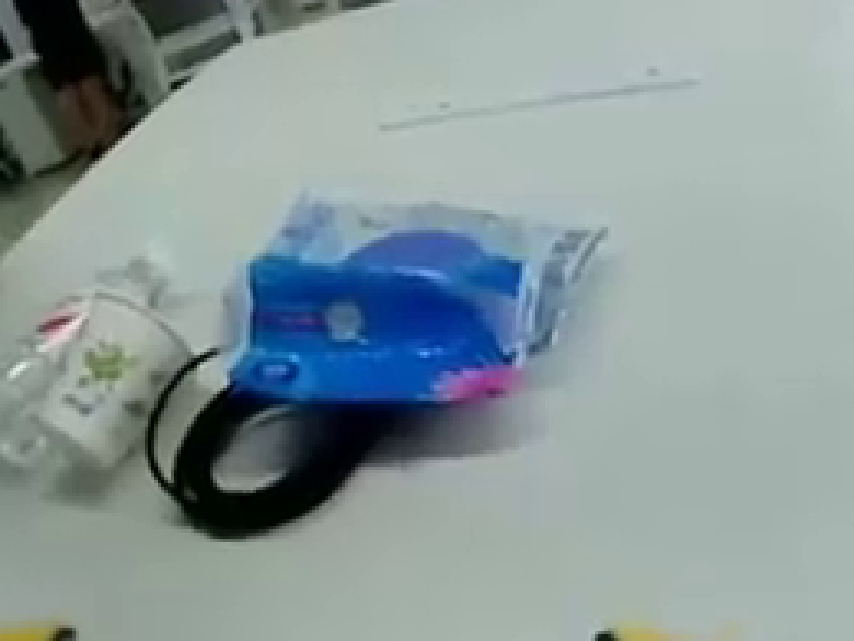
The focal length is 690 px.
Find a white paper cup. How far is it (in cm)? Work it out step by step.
Location: (123, 350)
Edge pixels: (68, 446), (150, 311)
Span in pixels = √((150 − 68)² + (446 − 311)²) = 158 px
Physical span ≈ 8.2 cm
Depth = focal length × physical span / span in pixels = 690 × 8.2 / 158 = 35.8 cm
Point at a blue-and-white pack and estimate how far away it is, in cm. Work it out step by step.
Location: (372, 300)
Edge pixels: (234, 296), (562, 313)
Span in pixels = √((562 − 234)² + (313 − 296)²) = 328 px
Physical span ≈ 15.5 cm
Depth = focal length × physical span / span in pixels = 690 × 15.5 / 328 = 32.6 cm
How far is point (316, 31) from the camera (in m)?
1.082
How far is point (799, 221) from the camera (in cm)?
32.1
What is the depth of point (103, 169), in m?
0.855
